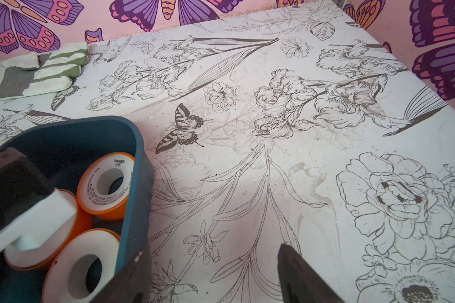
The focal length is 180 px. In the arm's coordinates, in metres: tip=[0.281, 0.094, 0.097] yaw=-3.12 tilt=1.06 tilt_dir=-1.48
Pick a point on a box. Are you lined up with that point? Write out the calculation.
Box: at (135, 175)
Going straight down, the gripper lands at: (225, 269)
Offset right in the image ~ -0.075 m
Offset up in the image ~ 0.063 m
Image right, in the arm's axes = (cos(yaw), sin(yaw)) = (cos(-3.12), sin(-3.12)) = (-1.000, -0.022)
Image up, in the arm's axes = (-sin(yaw), cos(yaw)) = (0.022, -1.000)
Move = offset right * image right + offset up * image up = -0.075 * (-1.000, -0.022) + 0.063 * (0.022, -1.000) = (0.076, -0.061) m
New position = tip + move = (0.281, 0.094) + (0.076, -0.061) = (0.357, 0.033) m
Length of the move = sqrt(0.076**2 + (-0.061)**2) = 0.097 m
Lined up (within 0.02 m)? 0.097 >= 0.02, so no
